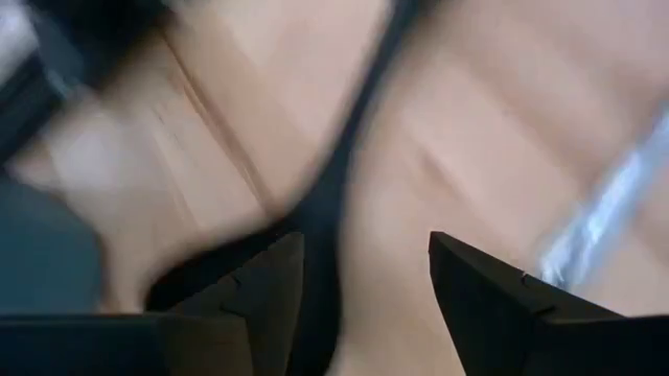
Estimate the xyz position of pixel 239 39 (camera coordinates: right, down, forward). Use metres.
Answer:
(-0.068, -0.107, 0.236)

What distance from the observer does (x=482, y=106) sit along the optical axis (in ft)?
0.566

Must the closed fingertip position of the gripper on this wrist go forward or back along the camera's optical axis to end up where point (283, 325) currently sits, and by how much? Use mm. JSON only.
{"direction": "back", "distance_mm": 28}

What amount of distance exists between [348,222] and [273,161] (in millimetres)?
62

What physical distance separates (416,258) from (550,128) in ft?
0.292

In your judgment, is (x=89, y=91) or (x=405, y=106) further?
(x=89, y=91)

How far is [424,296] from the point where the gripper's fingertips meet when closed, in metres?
0.070

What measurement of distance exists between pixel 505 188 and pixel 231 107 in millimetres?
174

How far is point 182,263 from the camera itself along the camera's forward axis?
0.699ft

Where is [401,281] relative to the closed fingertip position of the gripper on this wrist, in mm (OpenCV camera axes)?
(22, 26, 59)

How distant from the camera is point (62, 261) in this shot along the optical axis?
208 millimetres

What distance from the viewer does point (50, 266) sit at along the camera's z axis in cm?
20.0

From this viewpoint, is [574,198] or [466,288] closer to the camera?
[466,288]

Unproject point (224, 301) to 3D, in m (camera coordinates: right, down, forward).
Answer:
(-0.022, 0.021, 0.064)

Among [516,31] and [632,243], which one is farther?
[516,31]

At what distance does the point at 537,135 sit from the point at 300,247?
0.430 feet

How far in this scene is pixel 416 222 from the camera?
0.563ft

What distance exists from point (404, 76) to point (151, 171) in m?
0.184

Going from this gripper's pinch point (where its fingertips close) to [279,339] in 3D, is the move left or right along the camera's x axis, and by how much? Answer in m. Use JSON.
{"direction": "left", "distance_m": 0.024}

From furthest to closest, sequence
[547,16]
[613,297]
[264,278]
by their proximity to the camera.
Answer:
[547,16] → [613,297] → [264,278]

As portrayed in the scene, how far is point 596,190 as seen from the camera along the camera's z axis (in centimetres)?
14.9

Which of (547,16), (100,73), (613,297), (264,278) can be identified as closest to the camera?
(264,278)

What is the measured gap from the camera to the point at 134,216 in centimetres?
23.6

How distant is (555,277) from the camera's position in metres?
0.147

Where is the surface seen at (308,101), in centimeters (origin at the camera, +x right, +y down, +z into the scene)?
(-1.7, -5.5, 20.7)

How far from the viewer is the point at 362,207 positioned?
18.3cm

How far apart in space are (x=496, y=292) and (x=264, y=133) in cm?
17.5
